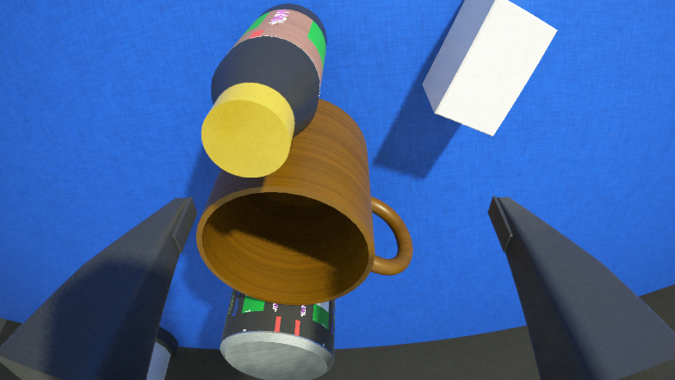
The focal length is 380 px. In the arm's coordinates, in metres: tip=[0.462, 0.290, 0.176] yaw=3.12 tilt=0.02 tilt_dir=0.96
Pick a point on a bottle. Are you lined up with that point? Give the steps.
Bottle: pixel (265, 91)
Spot straight below the gripper: (344, 54)
Error right in the image ≈ -0.024 m
Error up in the image ≈ 0.021 m, after correcting for the viewing angle (in raw pixels, the point is below the landing spot)
Image right, in the arm's axes = (cos(yaw), sin(yaw)) = (cos(3.12), sin(3.12)) = (-1.000, 0.022)
Image up, in the arm's axes = (-sin(yaw), cos(yaw)) = (-0.022, -1.000)
Move = error right * image right + error up * image up = -0.024 * (-1.000, 0.022) + 0.021 * (-0.022, -1.000) = (0.024, -0.022) m
New position = tip + move = (0.462, 0.290) + (0.024, -0.022) = (0.486, 0.268) m
Distance to move = sqrt(0.024^2 + (-0.022)^2) = 0.033 m
Lined up (within 0.02 m)? 0.033 >= 0.02, so no
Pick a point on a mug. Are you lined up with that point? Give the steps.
Mug: pixel (299, 229)
Spot straight below the gripper: (344, 54)
Error right in the image ≈ -0.031 m
Error up in the image ≈ -0.114 m
Image right, in the arm's axes = (cos(yaw), sin(yaw)) = (cos(3.12), sin(3.12)) = (-1.000, 0.022)
Image up, in the arm's axes = (-sin(yaw), cos(yaw)) = (-0.022, -1.000)
Move = error right * image right + error up * image up = -0.031 * (-1.000, 0.022) + (-0.114) * (-0.022, -1.000) = (0.034, 0.113) m
New position = tip + move = (0.462, 0.290) + (0.034, 0.113) = (0.496, 0.403) m
Distance to move = sqrt(0.034^2 + 0.113^2) = 0.118 m
Lined up (within 0.02 m)? 0.118 >= 0.02, so no
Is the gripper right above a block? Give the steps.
Block: pixel (486, 60)
Spot straight below the gripper: (344, 54)
Error right in the image ≈ 0.070 m
Error up in the image ≈ 0.014 m
Image right, in the arm's axes = (cos(yaw), sin(yaw)) = (cos(3.12), sin(3.12)) = (-1.000, 0.022)
Image up, in the arm's axes = (-sin(yaw), cos(yaw)) = (-0.022, -1.000)
Move = error right * image right + error up * image up = 0.070 * (-1.000, 0.022) + 0.014 * (-0.022, -1.000) = (-0.070, -0.012) m
New position = tip + move = (0.462, 0.290) + (-0.070, -0.012) = (0.392, 0.278) m
Distance to move = sqrt((-0.070)^2 + (-0.012)^2) = 0.071 m
Lined up (within 0.02 m)? 0.071 >= 0.02, so no
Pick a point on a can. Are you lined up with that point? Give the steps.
Can: pixel (279, 338)
Spot straight below the gripper: (344, 54)
Error right in the image ≈ -0.036 m
Error up in the image ≈ -0.121 m
Image right, in the arm's axes = (cos(yaw), sin(yaw)) = (cos(3.12), sin(3.12)) = (-1.000, 0.022)
Image up, in the arm's axes = (-sin(yaw), cos(yaw)) = (-0.022, -1.000)
Move = error right * image right + error up * image up = -0.036 * (-1.000, 0.022) + (-0.121) * (-0.022, -1.000) = (0.039, 0.120) m
New position = tip + move = (0.462, 0.290) + (0.039, 0.120) = (0.501, 0.410) m
Distance to move = sqrt(0.039^2 + 0.120^2) = 0.126 m
Lined up (within 0.02 m)? 0.126 >= 0.02, so no
